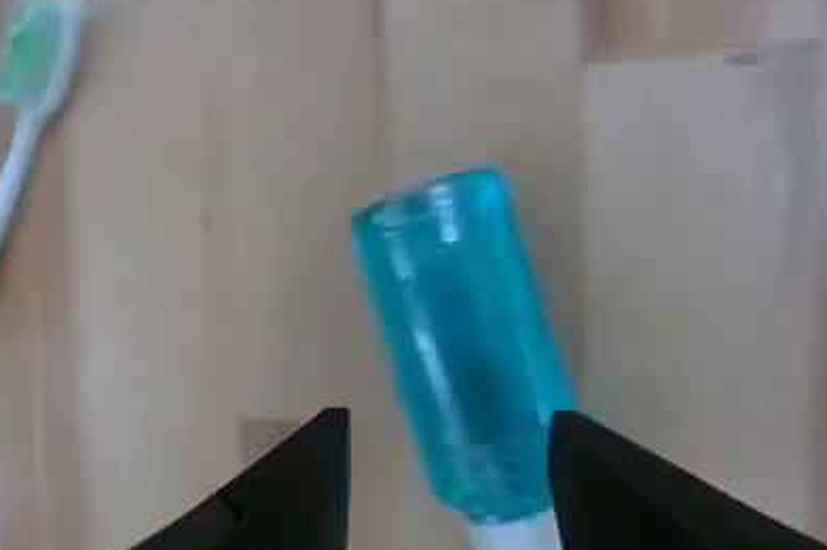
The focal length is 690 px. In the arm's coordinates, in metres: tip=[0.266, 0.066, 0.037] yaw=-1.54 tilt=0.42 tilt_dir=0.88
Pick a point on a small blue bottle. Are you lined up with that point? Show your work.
Small blue bottle: at (481, 379)
Spot straight below the gripper: (480, 405)
Offset right in the picture ≈ 0.000 m
Offset up in the picture ≈ 0.005 m
Picture right, in the arm's axes = (cos(yaw), sin(yaw)) = (cos(-1.54), sin(-1.54)) = (0.031, -1.000)
Picture up, in the arm's axes = (-sin(yaw), cos(yaw)) = (1.000, 0.031)
Move = offset right · picture right + offset up · picture up = 0.000 · (0.031, -1.000) + 0.005 · (1.000, 0.031) = (0.005, 0.000) m
New position = tip + move = (0.266, 0.066) + (0.005, 0.000) = (0.271, 0.066) m
Length of the move = √(0.005² + 0.000²) = 0.005 m
Lined up (within 0.02 m)? 0.005 < 0.02, so yes
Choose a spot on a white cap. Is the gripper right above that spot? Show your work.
White cap: at (519, 548)
Spot straight below the gripper: (480, 405)
Offset right in the picture ≈ 0.008 m
Offset up in the picture ≈ -0.031 m
Picture right, in the arm's axes = (cos(yaw), sin(yaw)) = (cos(-1.54), sin(-1.54)) = (0.031, -1.000)
Picture up, in the arm's axes = (-sin(yaw), cos(yaw)) = (1.000, 0.031)
Move = offset right · picture right + offset up · picture up = 0.008 · (0.031, -1.000) + (-0.031) · (1.000, 0.031) = (-0.031, -0.009) m
New position = tip + move = (0.266, 0.066) + (-0.031, -0.009) = (0.235, 0.057) m
Length of the move = √((-0.031)² + (-0.009)²) = 0.032 m
Lined up (within 0.02 m)? 0.032 ≥ 0.02, so no
